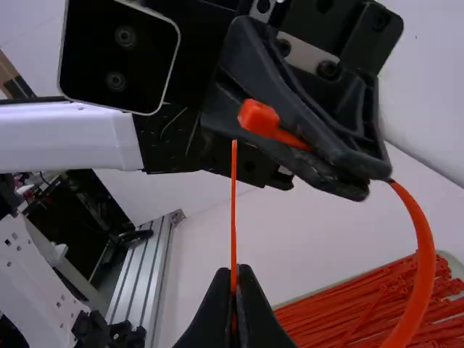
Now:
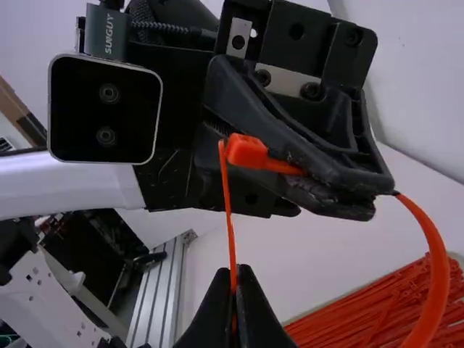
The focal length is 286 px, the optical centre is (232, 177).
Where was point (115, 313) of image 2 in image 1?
[96, 287]
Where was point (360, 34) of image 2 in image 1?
moved
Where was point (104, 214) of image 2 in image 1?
[91, 189]
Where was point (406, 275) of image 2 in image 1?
[395, 270]
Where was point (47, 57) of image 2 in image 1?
[37, 12]
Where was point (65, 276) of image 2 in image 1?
[47, 247]
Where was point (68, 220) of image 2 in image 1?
[53, 191]
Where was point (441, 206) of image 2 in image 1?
[435, 204]
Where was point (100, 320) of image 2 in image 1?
[80, 292]
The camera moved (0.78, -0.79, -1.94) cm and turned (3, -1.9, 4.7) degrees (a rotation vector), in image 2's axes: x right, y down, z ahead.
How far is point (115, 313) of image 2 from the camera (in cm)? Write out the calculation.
In image 1: (96, 287)
Lens distortion: small
With the camera's turn undone = (96, 287) rotated by (-3, 1.9, -4.7) degrees = (115, 313)
Shift in x = 115 - 115 = 0 px, too small to triangulate
Estimated depth ≈ 191.2 cm
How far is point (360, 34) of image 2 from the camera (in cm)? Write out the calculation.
In image 1: it moved, so can't triangulate
Estimated depth ≈ 11.7 cm
